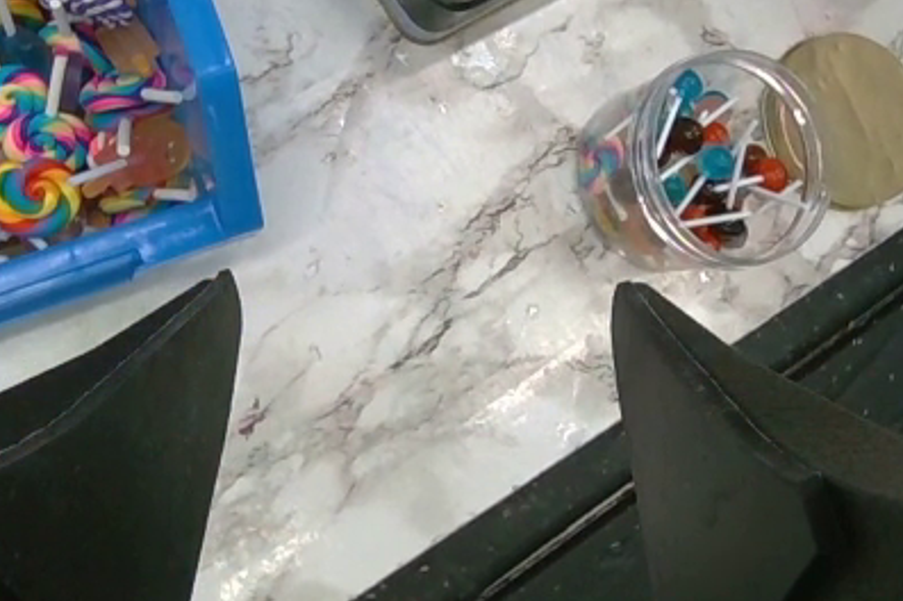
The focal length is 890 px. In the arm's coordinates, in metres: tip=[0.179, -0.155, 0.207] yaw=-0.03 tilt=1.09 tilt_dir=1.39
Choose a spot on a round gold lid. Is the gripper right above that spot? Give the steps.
Round gold lid: at (870, 110)
Spot straight below the gripper: (296, 335)
Gap right in the picture ≈ 0.262 m
Gap up in the picture ≈ 0.107 m
Picture right, in the arm's axes = (cos(yaw), sin(yaw)) = (cos(-0.03), sin(-0.03)) = (1.000, -0.030)
Picture up, in the arm's axes = (-sin(yaw), cos(yaw)) = (0.030, 1.000)
Move = gap right × picture right + gap up × picture up = 0.262 × (1.000, -0.030) + 0.107 × (0.030, 1.000) = (0.265, 0.099) m
Goal = tip + move = (0.179, -0.155) + (0.265, 0.099) = (0.444, -0.056) m
Length of the move = √(0.265² + 0.099²) = 0.283 m
Lined up (within 0.02 m)? 0.283 ≥ 0.02, so no
